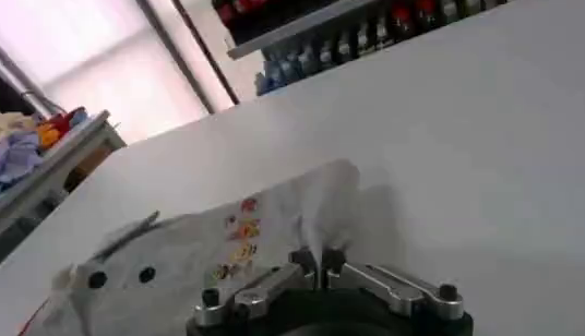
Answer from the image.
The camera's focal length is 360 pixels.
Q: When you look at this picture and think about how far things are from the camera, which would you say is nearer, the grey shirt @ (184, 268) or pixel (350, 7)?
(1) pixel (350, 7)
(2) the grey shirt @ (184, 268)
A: (2)
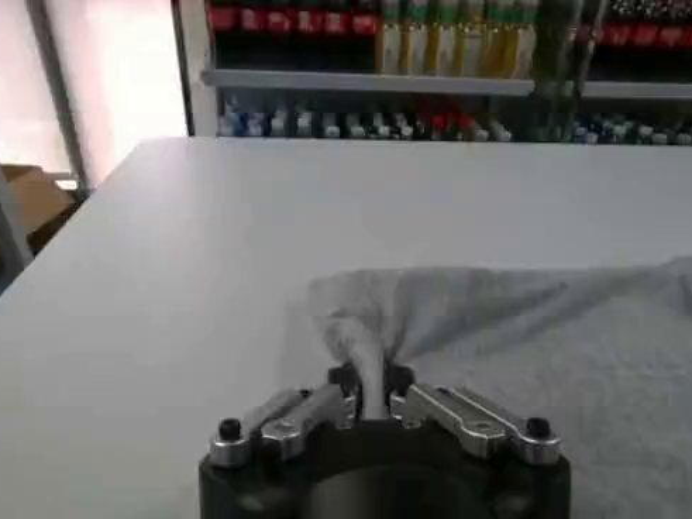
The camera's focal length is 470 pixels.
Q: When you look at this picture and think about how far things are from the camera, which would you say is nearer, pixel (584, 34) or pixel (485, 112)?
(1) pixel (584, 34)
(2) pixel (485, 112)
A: (1)
